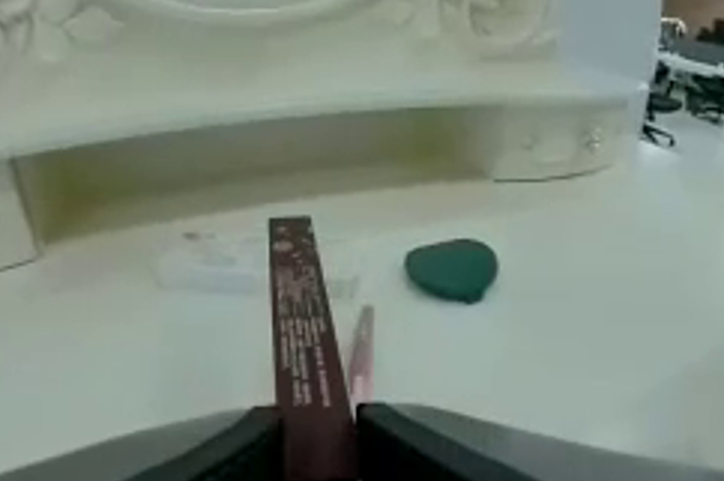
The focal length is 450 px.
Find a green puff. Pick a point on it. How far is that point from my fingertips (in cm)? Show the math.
Where the fingertips would meet: at (335, 403), depth: about 11.0 cm
Green puff: at (459, 270), depth: about 25.7 cm
Ahead = object depth - fingertip depth = 25.7 - 11.0 = 14.7 cm
Right of the fingertips: about 8.3 cm
Down from the fingertips: about -0.9 cm
Total distance = sqrt(ahead^2 + right^2 + down^2) = sqrt(14.7^2 + 8.3^2 + (-0.9)^2) = 16.9 cm
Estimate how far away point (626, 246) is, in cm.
29.0
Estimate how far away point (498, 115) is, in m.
0.380
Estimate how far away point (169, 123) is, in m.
0.286
